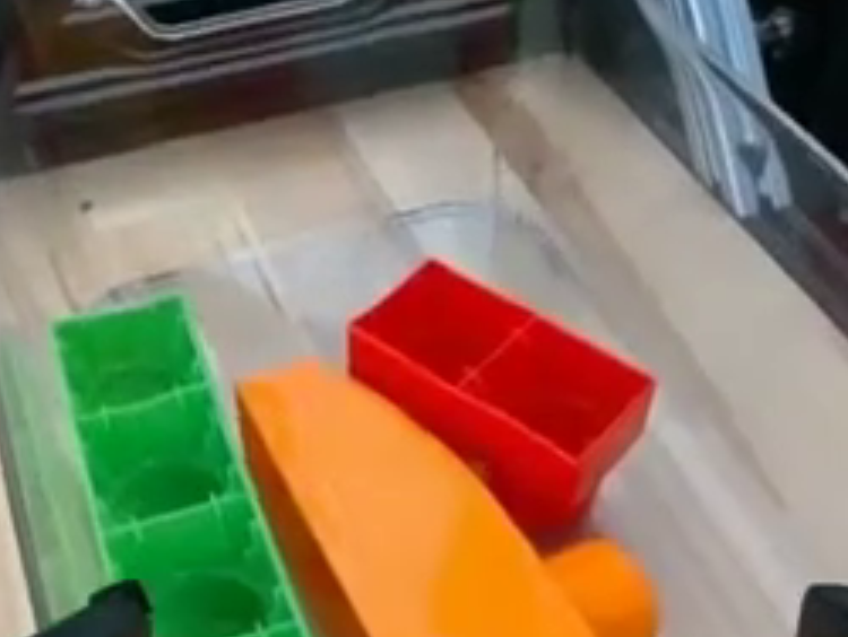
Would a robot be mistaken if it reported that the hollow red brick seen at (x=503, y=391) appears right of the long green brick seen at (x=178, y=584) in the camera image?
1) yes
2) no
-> 2)
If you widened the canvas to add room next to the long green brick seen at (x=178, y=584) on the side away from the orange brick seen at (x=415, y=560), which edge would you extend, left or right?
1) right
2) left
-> 2)
